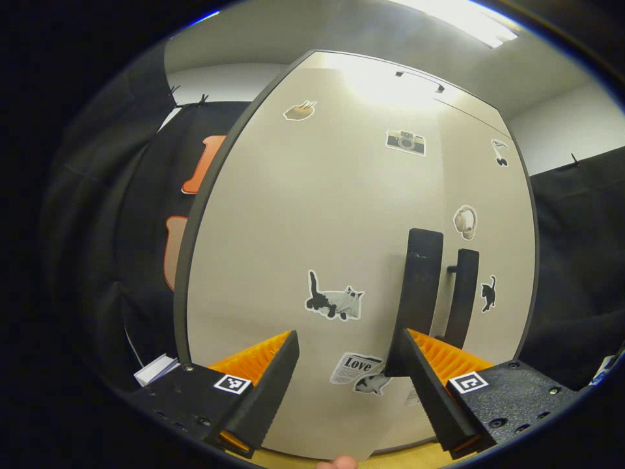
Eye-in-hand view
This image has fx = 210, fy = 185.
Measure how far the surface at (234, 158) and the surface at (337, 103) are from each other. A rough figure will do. About 16 cm
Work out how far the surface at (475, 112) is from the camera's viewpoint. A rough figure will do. About 26 cm
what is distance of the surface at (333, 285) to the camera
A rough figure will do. About 17 cm
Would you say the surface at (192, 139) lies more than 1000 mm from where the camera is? No
